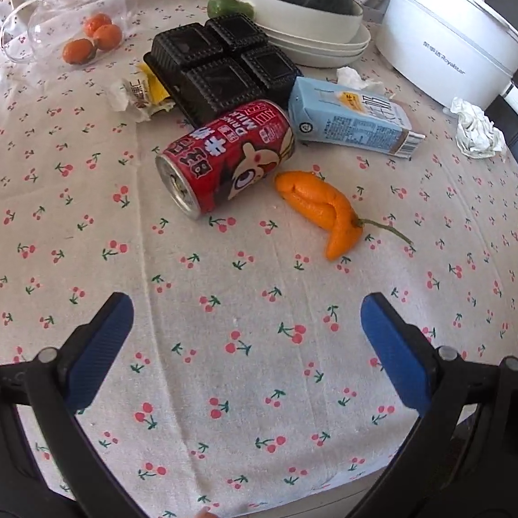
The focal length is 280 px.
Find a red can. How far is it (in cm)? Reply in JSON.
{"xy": [209, 165], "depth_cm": 15.4}
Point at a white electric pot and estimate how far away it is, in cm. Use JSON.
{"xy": [439, 34], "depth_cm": 22.0}
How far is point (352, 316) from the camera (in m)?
0.17
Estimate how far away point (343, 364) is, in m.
0.15
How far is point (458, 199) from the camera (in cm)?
22.2
